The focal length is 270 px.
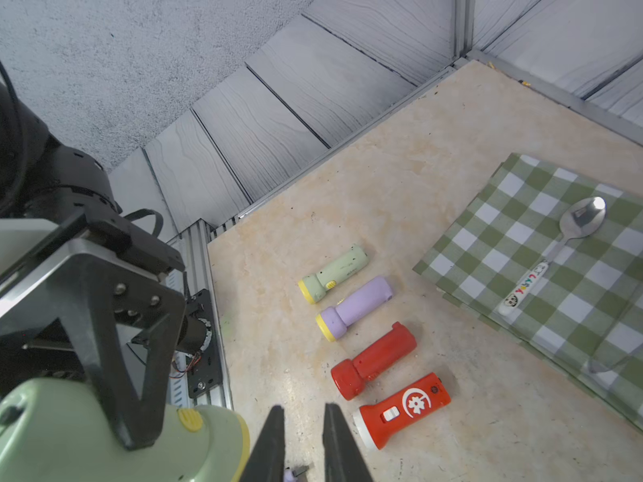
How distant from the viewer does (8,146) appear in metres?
0.14

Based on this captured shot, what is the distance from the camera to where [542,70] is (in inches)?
19.15

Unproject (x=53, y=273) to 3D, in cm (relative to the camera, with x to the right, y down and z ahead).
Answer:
(-11.5, 1.3, 10.8)

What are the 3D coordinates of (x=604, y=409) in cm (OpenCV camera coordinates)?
(29.0, 16.1, 28.6)

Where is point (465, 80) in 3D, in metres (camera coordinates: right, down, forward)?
(0.281, -0.293, 0.568)

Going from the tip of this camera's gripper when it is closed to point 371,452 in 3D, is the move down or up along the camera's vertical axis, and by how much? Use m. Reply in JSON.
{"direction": "down", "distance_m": 0.198}

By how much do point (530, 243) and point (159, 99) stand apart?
63.4 centimetres

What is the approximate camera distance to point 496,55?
0.55 meters

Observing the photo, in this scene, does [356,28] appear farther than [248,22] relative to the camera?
Yes

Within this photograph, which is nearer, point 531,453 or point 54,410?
point 54,410

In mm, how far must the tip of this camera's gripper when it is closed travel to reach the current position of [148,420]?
78

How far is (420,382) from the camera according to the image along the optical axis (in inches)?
13.06

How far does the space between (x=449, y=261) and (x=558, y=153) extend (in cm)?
22.6

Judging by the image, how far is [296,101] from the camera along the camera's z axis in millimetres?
588

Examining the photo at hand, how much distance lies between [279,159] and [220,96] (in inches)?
7.15

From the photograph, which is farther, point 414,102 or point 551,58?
point 414,102

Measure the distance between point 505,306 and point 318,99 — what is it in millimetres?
499

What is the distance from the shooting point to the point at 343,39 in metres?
0.54

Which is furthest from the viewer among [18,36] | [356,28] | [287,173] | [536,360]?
[287,173]

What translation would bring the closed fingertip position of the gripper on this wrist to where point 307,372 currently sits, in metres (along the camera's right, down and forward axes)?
(-0.018, 0.138, 0.322)

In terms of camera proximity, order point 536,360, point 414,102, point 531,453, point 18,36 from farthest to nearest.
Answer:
1. point 414,102
2. point 18,36
3. point 536,360
4. point 531,453

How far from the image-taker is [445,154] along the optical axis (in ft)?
1.66

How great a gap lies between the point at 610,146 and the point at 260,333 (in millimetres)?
585

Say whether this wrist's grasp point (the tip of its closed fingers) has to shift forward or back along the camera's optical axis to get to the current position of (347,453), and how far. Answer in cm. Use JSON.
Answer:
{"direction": "back", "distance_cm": 2.2}

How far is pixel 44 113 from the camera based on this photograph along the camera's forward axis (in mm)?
430

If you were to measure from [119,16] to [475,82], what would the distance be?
613mm

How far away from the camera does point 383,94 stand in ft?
2.10
